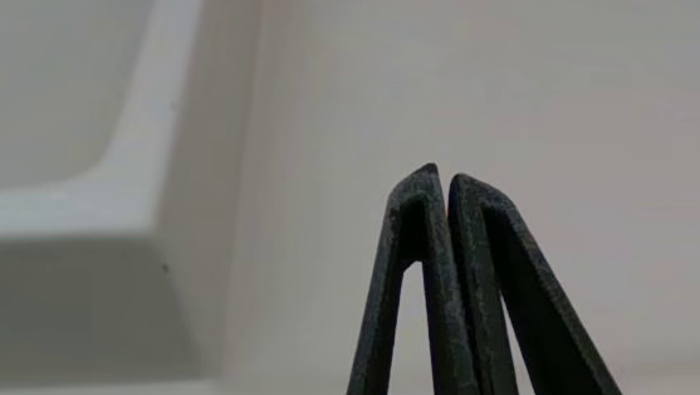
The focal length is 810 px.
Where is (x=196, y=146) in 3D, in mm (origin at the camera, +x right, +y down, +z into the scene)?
(-42, -14, 224)

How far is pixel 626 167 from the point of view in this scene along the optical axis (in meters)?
0.263

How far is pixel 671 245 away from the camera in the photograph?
0.240m

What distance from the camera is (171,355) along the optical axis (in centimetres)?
20.2

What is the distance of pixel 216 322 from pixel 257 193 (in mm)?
61

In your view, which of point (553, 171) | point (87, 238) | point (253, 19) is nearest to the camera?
point (87, 238)

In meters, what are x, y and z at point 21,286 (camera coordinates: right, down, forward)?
(-0.074, 0.020, 0.185)

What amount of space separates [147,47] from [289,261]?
7.3 centimetres

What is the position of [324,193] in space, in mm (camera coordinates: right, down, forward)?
(-8, -1, 264)

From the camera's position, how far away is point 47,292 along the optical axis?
7.33 inches

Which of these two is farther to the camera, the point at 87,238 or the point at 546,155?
the point at 546,155

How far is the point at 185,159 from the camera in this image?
0.211 m

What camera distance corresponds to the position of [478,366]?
90 millimetres

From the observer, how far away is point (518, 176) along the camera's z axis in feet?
0.863

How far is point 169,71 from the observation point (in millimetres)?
224

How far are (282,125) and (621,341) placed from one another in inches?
5.45

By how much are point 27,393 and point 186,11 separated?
11.6 cm

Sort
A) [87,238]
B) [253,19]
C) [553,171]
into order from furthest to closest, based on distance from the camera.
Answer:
1. [253,19]
2. [553,171]
3. [87,238]

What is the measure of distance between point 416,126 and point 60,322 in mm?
140

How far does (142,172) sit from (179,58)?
0.159ft

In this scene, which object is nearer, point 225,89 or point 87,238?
point 87,238

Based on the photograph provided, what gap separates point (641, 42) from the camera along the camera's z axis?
31.1 cm

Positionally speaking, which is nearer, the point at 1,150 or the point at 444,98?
the point at 444,98
